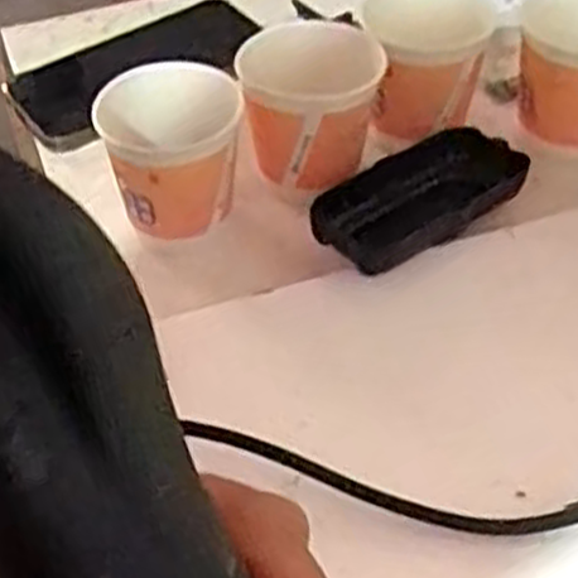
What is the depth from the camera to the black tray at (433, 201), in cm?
47.0
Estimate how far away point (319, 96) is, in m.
0.452
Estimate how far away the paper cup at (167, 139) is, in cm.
46.5
